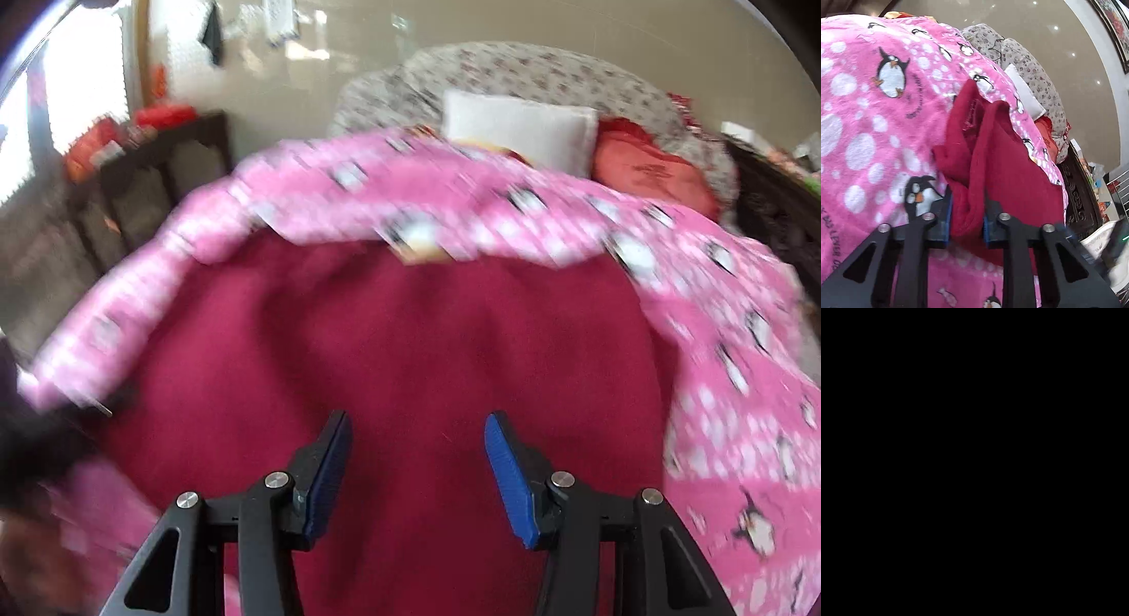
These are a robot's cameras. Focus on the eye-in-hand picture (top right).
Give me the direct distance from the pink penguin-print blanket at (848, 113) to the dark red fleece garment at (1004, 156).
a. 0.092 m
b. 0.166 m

b. 0.166 m

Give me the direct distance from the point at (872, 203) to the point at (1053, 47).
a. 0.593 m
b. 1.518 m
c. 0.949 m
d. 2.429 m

b. 1.518 m

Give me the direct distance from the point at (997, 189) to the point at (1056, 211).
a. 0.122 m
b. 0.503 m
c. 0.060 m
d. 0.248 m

d. 0.248 m

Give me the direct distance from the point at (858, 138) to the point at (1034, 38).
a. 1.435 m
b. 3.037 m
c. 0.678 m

a. 1.435 m

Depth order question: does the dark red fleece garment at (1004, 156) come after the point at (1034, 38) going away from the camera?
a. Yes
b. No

b. No

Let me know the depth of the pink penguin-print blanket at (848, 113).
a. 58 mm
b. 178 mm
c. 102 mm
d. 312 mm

a. 58 mm

